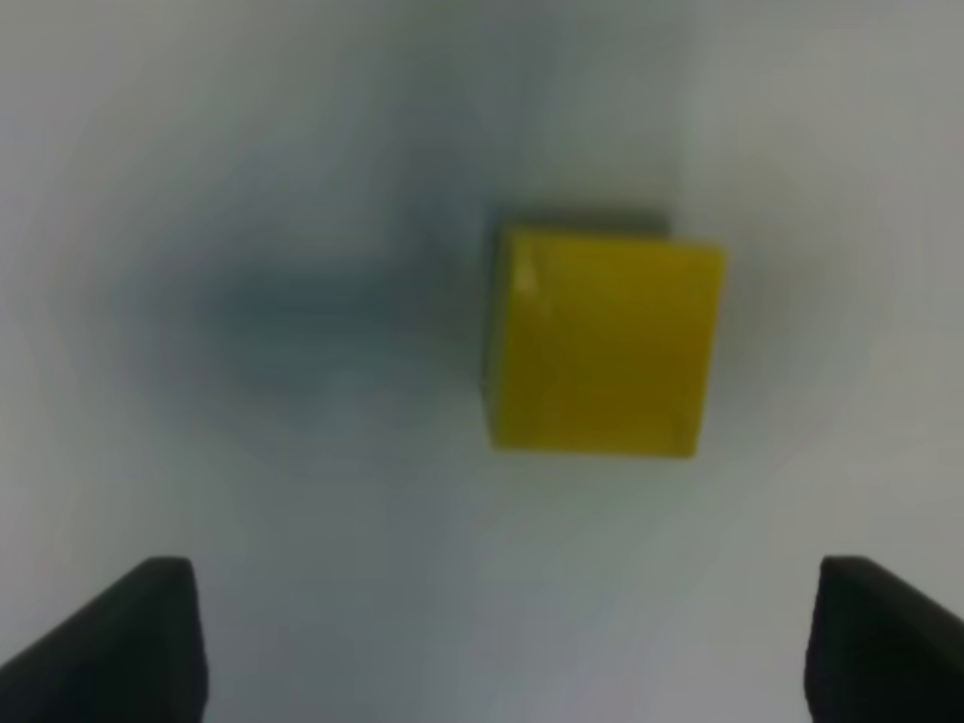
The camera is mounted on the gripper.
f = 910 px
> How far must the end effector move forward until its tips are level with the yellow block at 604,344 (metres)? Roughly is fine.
Approx. 0.06 metres.
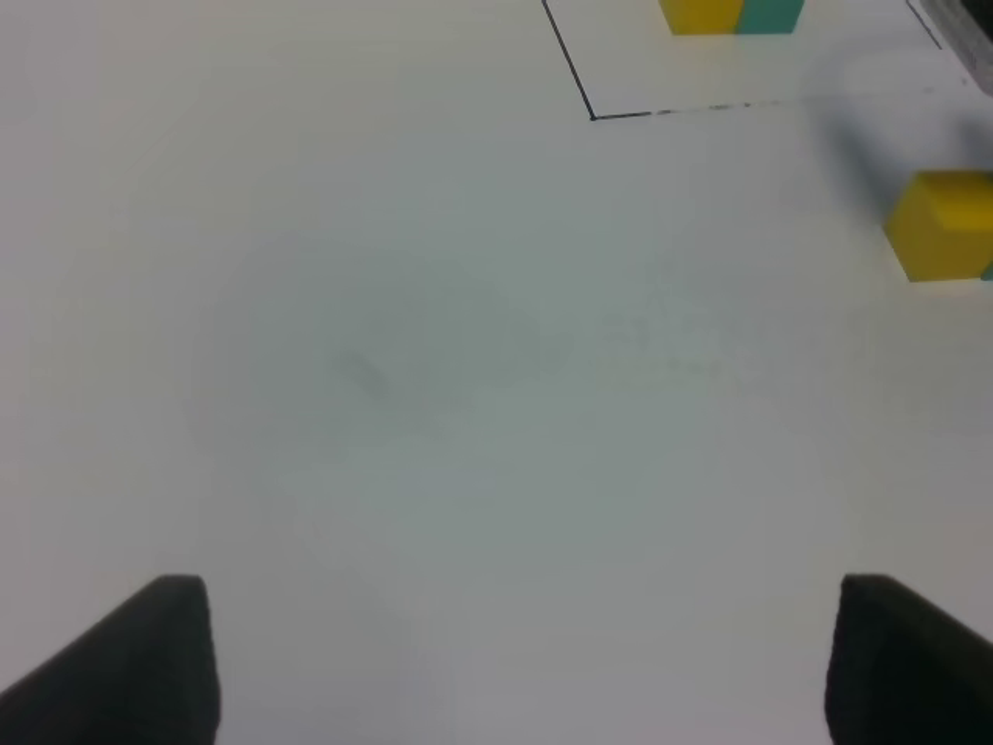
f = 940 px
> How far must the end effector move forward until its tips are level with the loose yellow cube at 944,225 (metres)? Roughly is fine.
Approx. 0.33 metres.
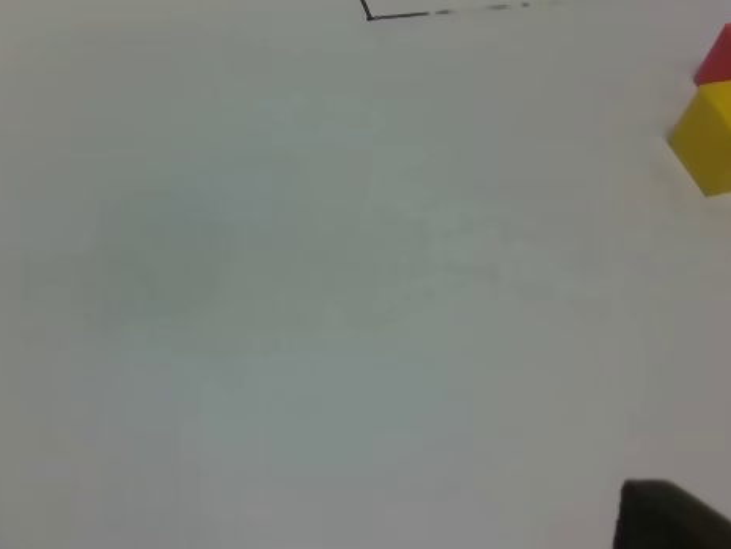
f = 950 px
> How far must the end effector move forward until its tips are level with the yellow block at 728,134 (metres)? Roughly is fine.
Approx. 0.32 metres.
